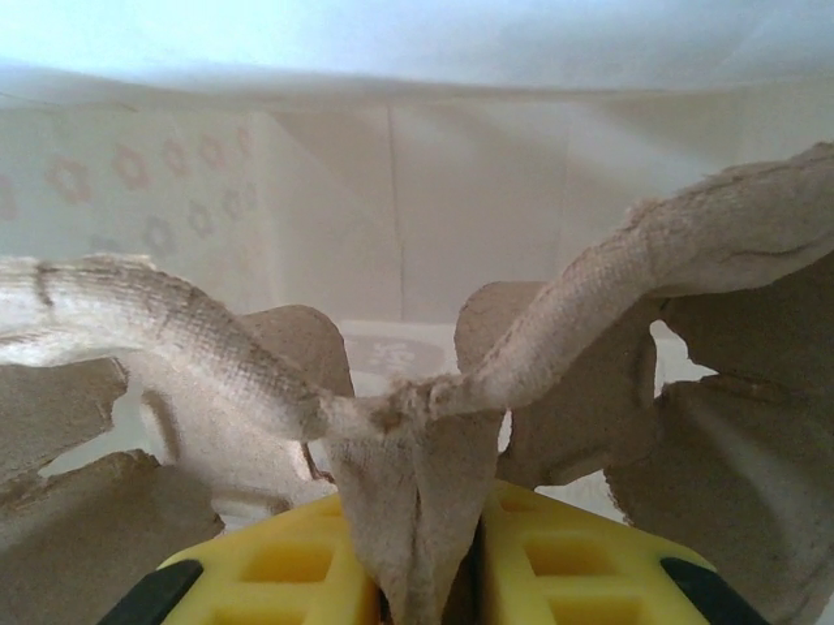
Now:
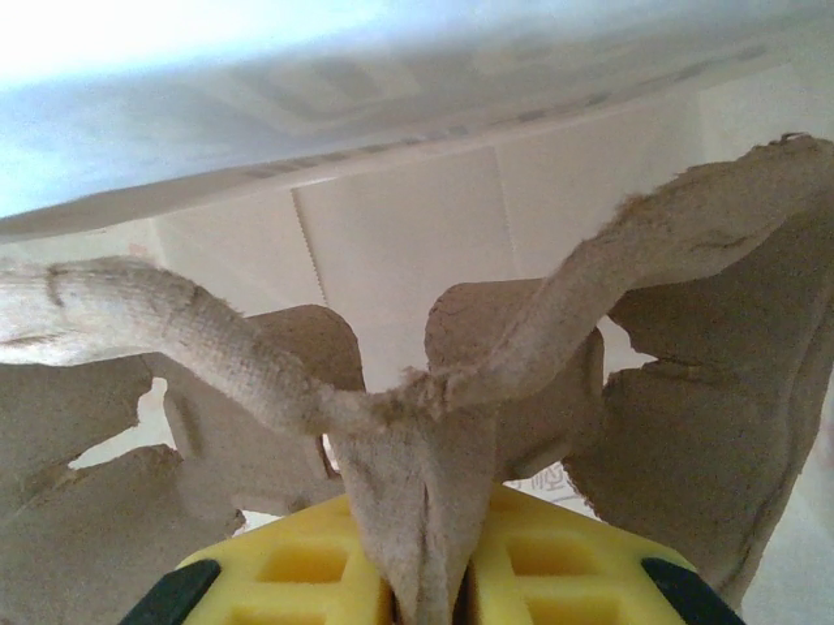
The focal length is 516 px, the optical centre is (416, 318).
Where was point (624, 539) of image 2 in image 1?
on the gripper
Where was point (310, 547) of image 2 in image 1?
moved
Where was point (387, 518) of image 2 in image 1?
moved
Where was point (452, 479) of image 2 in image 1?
moved
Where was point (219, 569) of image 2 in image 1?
on the gripper
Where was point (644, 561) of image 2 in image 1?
on the gripper
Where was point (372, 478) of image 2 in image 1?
moved
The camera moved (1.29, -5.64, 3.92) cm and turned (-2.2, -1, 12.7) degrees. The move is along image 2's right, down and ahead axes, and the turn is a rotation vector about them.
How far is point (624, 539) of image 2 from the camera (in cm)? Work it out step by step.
In image 1: it moves with the camera, so can't triangulate
Depth by eye ≈ 6.7 cm
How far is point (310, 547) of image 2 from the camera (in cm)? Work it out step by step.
In image 1: it moved, so can't triangulate
Depth by eye ≈ 7.0 cm
